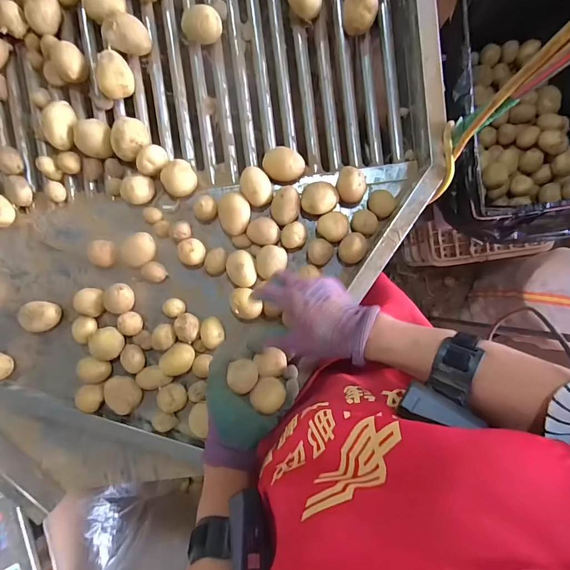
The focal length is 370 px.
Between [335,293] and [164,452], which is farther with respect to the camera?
[164,452]

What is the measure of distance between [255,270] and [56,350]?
35.3 cm

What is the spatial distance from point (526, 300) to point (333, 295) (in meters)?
0.738

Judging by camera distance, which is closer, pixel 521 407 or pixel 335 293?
pixel 521 407

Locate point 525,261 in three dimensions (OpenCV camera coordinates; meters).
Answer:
(0.641, -0.063, 0.973)

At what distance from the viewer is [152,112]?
54.8cm

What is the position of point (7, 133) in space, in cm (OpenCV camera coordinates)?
(-41.9, -23.0, 55.2)

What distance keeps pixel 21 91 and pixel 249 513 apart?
0.654 meters

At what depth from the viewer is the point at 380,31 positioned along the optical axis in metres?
0.520

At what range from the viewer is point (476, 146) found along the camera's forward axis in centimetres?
63.7

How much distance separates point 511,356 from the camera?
1.082ft

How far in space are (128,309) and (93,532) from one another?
43.1 centimetres

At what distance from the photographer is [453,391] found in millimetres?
326

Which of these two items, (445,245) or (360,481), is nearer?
(360,481)

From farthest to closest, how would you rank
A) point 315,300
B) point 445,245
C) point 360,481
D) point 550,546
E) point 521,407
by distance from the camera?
point 445,245
point 315,300
point 521,407
point 360,481
point 550,546

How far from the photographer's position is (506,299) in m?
1.016

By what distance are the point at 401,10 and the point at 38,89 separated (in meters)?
0.540

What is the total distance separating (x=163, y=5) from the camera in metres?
0.526

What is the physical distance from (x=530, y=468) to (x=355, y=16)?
54.1 cm

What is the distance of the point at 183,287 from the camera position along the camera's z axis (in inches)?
22.29

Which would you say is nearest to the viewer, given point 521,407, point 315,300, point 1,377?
point 521,407

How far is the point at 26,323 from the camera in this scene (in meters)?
0.547

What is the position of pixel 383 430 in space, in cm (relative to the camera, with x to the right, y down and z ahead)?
(7.7, 11.4, 28.8)
